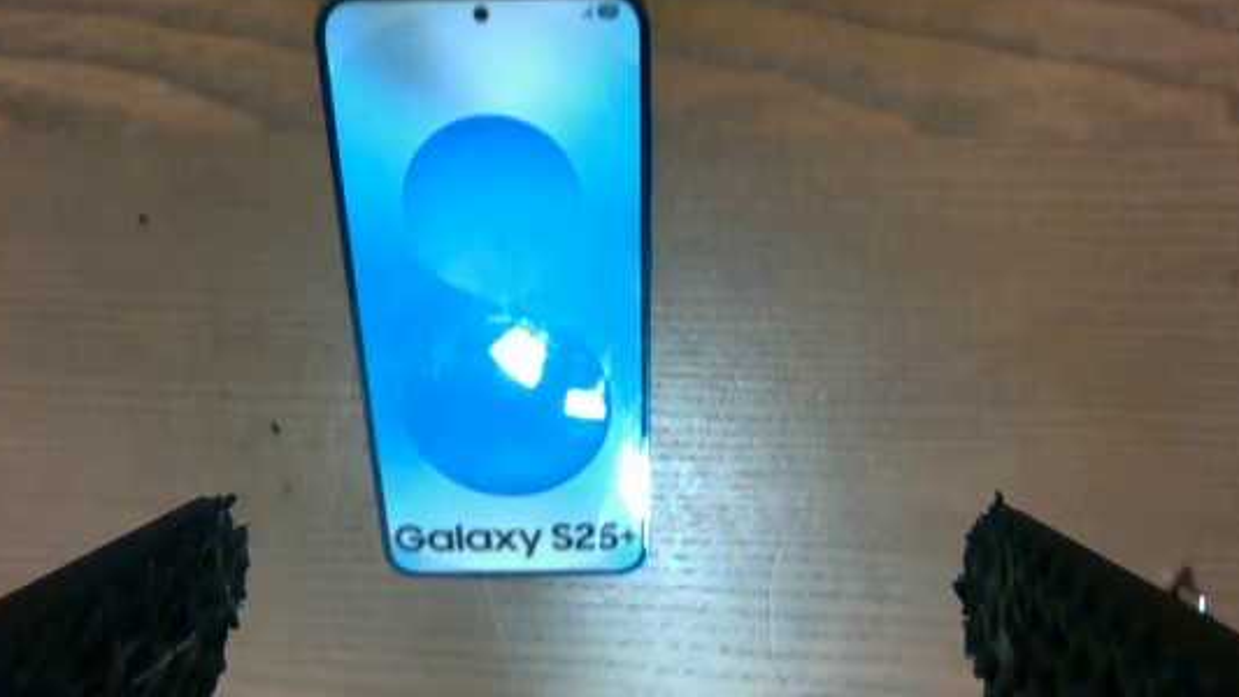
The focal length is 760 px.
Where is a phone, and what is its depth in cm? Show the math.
Location: (482, 70)
Edges: (350, 279), (647, 272)
Apparent size = √((647 - 350)² + (279 - 272)²) = 297 px
Actual size ≈ 7.3 cm
Distance from the camera = focal length · actual size / apparent size = 760 · 7.3 / 297 = 18.7 cm
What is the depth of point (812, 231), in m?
0.194
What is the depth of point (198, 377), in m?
0.202
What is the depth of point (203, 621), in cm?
8.7
